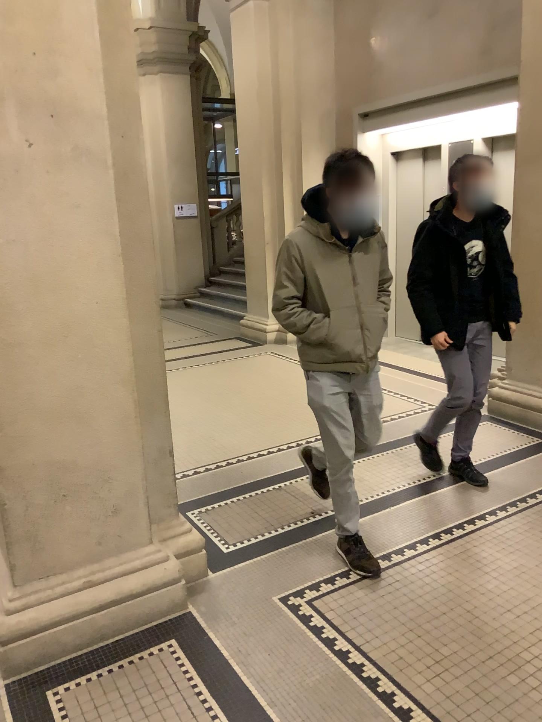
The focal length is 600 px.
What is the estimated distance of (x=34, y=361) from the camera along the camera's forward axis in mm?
2109

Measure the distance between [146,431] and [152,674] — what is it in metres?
0.91

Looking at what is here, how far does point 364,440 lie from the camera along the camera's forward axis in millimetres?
2854

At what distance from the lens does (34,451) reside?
217 cm

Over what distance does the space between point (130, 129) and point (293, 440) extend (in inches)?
105

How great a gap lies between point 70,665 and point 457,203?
110 inches

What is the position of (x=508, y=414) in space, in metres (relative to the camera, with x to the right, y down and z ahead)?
(1.79, 0.46, 4.50)

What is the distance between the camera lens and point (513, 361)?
4414mm

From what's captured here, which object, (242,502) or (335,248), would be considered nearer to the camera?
(335,248)

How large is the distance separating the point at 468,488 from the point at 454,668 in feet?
4.79

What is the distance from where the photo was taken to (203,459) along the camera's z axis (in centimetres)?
398

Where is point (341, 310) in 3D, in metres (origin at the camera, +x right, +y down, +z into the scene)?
(0.31, -0.18, 2.55)

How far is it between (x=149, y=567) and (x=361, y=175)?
181 cm

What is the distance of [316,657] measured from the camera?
85.7 inches

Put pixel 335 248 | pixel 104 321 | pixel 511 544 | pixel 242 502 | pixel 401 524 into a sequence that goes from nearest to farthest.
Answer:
pixel 104 321
pixel 335 248
pixel 511 544
pixel 401 524
pixel 242 502

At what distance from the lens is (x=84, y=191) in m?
2.11

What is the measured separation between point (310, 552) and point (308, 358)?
96 cm

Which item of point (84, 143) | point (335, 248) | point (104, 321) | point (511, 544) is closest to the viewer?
point (84, 143)

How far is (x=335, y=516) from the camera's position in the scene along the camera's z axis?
9.27 feet

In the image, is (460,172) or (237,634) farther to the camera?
(460,172)

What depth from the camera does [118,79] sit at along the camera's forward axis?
2.11 metres

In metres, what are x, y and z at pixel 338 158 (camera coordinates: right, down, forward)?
(0.29, -0.81, 2.49)
